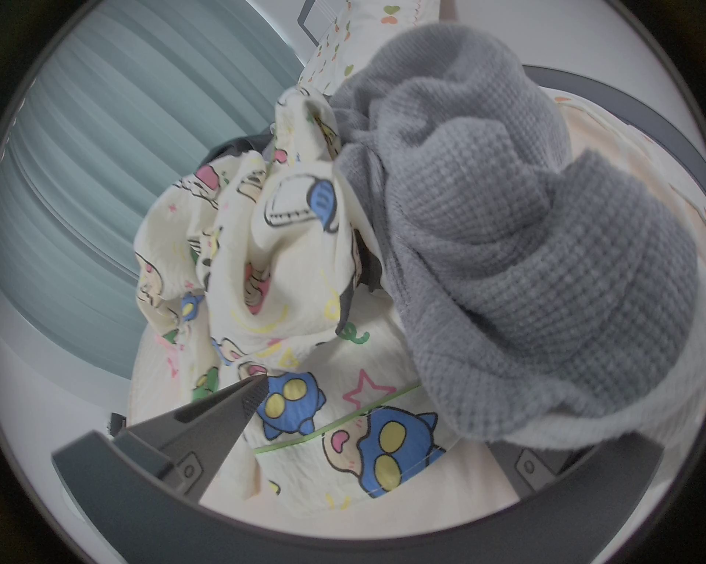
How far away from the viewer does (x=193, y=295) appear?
147 millimetres

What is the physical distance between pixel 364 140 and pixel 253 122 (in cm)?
122.5

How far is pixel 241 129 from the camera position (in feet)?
2.555

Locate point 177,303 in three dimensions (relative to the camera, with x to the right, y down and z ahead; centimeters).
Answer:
(-17.6, 2.2, 14.8)

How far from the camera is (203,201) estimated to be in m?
0.129

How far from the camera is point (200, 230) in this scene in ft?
0.434

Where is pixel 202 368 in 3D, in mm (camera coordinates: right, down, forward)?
(-125, 72, 124)

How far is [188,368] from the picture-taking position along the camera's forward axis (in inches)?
5.06

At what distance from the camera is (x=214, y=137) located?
727 millimetres

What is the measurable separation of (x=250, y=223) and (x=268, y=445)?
0.410ft

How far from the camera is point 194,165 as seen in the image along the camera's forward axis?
75.7 centimetres

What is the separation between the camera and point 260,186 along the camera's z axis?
9.9cm

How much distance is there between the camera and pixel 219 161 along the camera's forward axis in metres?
0.134

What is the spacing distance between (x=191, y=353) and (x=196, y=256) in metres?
0.087

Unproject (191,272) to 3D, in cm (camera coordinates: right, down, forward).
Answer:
(-14.3, -0.9, 13.8)
